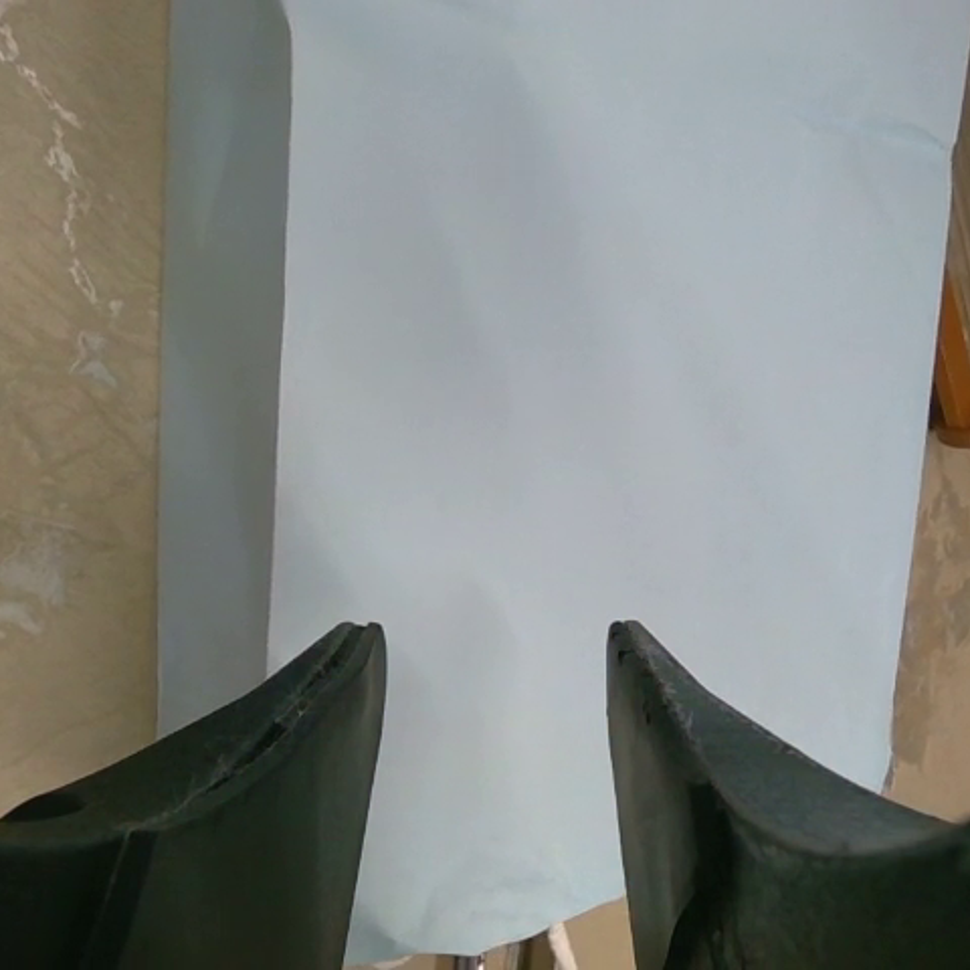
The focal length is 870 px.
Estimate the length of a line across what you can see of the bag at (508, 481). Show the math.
Real size ≈ 23.1 cm
Edges: (160, 481), (918, 481)
Size in the image = 918 − 160 = 758 px
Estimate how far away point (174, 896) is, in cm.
6.2
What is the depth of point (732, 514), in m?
0.240
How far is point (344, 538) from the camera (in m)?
0.182
